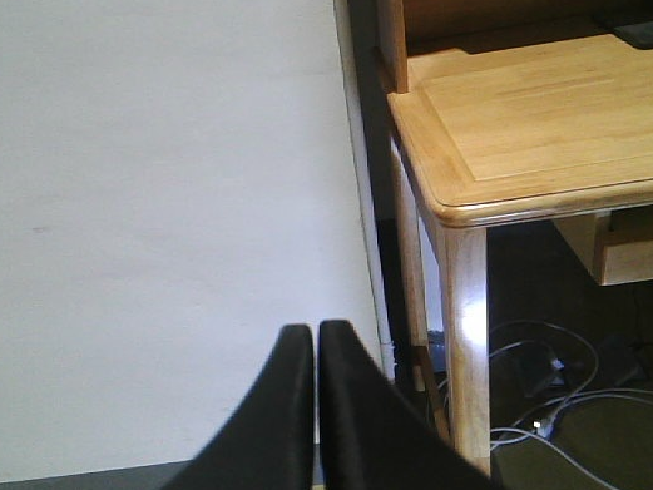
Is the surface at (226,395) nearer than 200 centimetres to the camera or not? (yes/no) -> Yes.
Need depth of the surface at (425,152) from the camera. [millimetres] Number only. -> 634
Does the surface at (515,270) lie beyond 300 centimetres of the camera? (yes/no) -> No.
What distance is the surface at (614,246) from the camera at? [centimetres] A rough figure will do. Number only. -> 58
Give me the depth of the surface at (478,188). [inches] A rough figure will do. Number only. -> 22
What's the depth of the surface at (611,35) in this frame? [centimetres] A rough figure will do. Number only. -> 85
